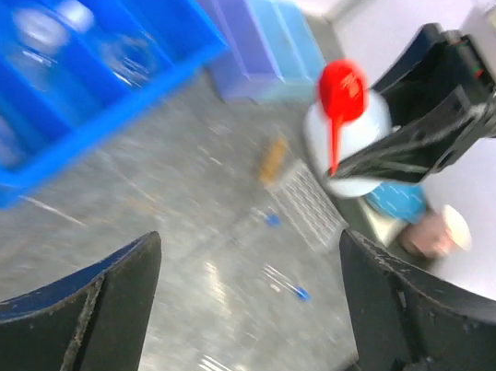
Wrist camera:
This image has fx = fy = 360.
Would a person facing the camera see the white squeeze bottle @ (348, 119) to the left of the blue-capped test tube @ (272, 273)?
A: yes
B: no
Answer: A
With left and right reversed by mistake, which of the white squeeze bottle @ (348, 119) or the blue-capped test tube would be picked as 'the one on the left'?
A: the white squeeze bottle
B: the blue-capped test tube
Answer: A
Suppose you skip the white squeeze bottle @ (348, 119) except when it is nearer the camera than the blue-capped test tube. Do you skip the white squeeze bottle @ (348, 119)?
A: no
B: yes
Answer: A
